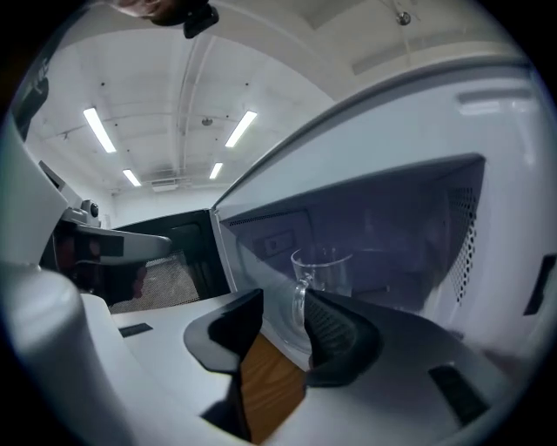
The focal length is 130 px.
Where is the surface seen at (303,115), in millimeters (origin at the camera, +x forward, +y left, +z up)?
(3624, -741, 3634)

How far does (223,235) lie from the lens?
24.5 cm

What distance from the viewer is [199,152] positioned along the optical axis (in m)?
4.35

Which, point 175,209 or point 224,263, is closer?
point 224,263

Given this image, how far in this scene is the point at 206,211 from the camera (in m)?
0.25

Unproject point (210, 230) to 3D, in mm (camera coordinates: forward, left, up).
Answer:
(251, 145, -12)

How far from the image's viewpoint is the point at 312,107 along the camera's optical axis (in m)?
3.27

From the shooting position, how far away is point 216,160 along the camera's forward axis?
5450 mm

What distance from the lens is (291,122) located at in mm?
3948

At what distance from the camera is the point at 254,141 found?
479.2cm

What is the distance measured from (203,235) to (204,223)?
0.98 inches

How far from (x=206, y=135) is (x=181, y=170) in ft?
7.65

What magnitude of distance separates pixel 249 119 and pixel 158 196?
5.80 metres

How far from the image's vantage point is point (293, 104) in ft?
10.18

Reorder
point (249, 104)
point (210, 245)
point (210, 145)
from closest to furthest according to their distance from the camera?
point (210, 245) < point (249, 104) < point (210, 145)

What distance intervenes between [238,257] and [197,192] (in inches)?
283.66

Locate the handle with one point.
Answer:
(300, 292)

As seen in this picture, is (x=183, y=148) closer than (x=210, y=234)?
No
